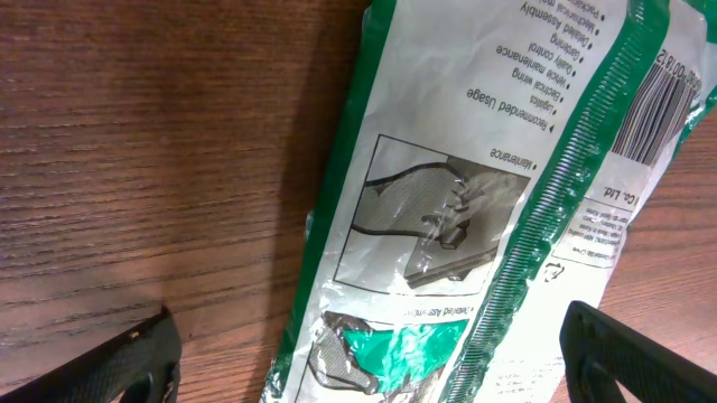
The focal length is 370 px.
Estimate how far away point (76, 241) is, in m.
0.083
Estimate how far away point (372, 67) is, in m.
0.081
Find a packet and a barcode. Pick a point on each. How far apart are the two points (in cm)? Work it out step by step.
Packet: pixel (471, 213), depth ≈ 9.9 cm
Barcode: pixel (661, 101), depth ≈ 11.2 cm
Offset in the image plane ≈ 7.3 cm
Depth offset = 11.2 - 9.9 = 1.3 cm
Total distance = √(offset in the image plane² + depth offset²) = √(7.3² + 1.3²) = 7.4 cm
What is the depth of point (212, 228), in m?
0.093
